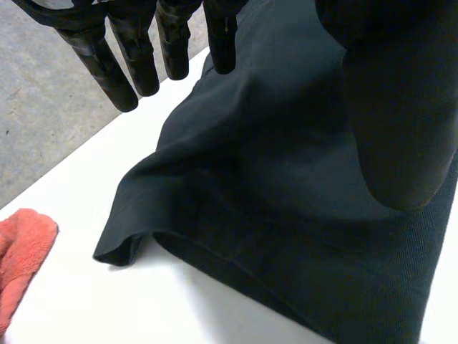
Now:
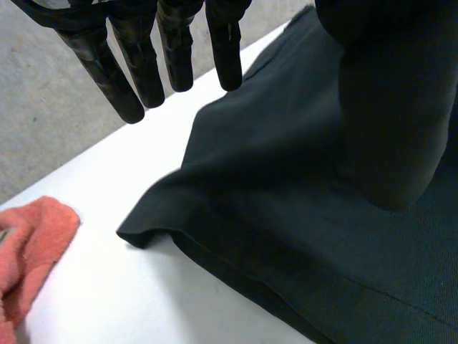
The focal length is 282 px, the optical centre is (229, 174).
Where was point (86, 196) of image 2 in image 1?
[64, 203]
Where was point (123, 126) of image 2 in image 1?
[102, 129]
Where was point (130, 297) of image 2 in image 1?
[109, 299]
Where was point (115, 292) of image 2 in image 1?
[94, 295]
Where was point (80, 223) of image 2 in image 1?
[58, 231]
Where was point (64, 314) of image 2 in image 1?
[43, 324]
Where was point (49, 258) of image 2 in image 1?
[26, 269]
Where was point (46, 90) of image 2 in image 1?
[16, 100]
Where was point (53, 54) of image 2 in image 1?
[18, 62]
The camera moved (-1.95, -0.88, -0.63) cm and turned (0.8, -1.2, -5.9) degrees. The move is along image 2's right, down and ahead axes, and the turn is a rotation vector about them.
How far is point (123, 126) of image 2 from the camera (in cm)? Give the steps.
In image 1: (102, 129)
Lens distortion: small
Corrected for the turn = (102, 129) rotated by (-0.8, 1.2, 5.9) degrees = (114, 121)
Shift in x = 114 - 123 = -9 px, too small to triangulate
Depth: about 63.4 cm
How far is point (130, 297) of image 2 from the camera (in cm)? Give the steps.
In image 1: (109, 299)
Lens distortion: small
Corrected for the turn = (109, 299) rotated by (-0.8, 1.2, 5.9) degrees = (103, 290)
Shift in x = 103 - 130 = -27 px
Pixels from centre = 103 - 229 = -126 px
Depth = (focal length * move right - pixels from centre * move ahead) / shift = (282 * (-1.95) - (-126) * (-0.63)) / (-27) = (-549.9 - 79.38) / (-27) = -629.28 / (-27) = 23.3 cm
